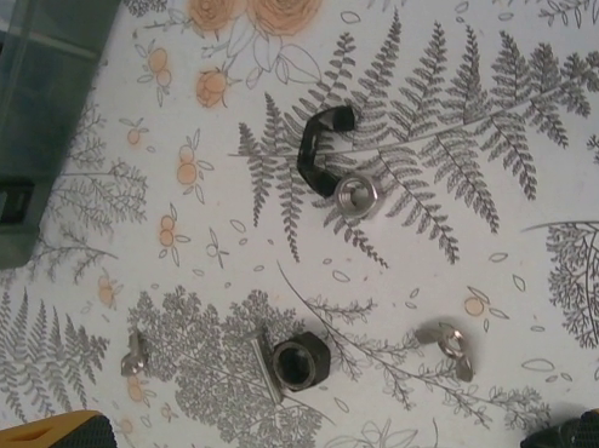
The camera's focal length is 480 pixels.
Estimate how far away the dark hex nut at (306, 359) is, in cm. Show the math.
Physical size ≈ 2.7 cm
Edges: (276, 375), (328, 349)
Apparent size = √((328 − 276)² + (375 − 349)²) = 58 px
Distance from the camera = focal length × physical size ÷ apparent size = 480 × 2.7 ÷ 58 = 22.3 cm
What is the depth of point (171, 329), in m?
0.260
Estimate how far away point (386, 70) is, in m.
0.194
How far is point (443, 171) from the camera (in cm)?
18.8
